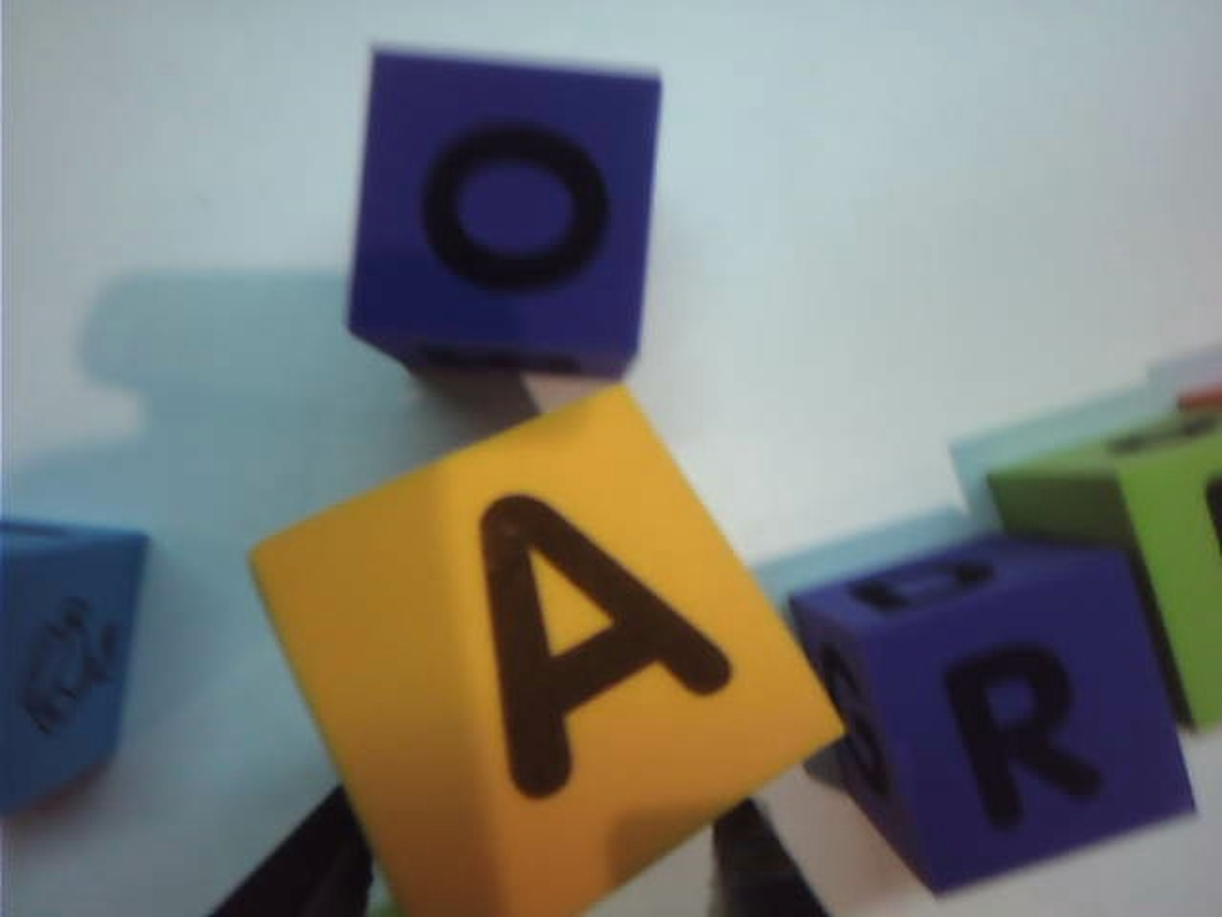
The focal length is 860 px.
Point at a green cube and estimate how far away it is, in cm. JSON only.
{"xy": [1138, 491], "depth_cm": 15.4}
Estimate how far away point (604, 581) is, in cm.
9.1
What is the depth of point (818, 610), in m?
0.178
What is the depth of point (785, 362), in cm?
20.3
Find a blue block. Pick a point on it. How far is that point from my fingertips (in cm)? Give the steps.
Where the fingertips would meet: pixel (542, 808), depth: about 9.5 cm
Blue block: pixel (986, 667), depth: about 15.0 cm
Forward = object depth - fingertip depth = 15.0 - 9.5 = 5.5 cm
Right of the fingertips: about 7.1 cm
Down from the fingertips: about -0.2 cm
Distance = sqrt(forward^2 + right^2 + down^2) = sqrt(5.5^2 + 7.1^2 + (-0.2)^2) = 9.0 cm
